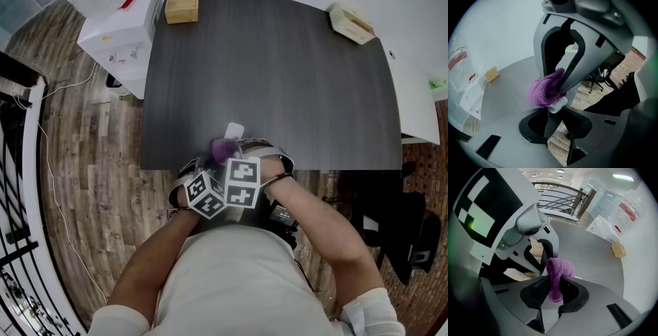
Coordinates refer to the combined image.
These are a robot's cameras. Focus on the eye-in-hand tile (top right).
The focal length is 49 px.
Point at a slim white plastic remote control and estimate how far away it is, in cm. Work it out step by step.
Pixel: (558, 104)
Endpoints: (549, 111), (567, 98)
Span in the image = √((567 − 549)² + (111 − 98)²) = 22 px
Physical span ≈ 4.3 cm
Distance from the camera = focal length × physical span / span in the image = 49 × 4.3 / 22 = 9.6 cm
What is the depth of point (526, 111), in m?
0.11
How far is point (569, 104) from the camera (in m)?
0.12
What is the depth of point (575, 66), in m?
0.06
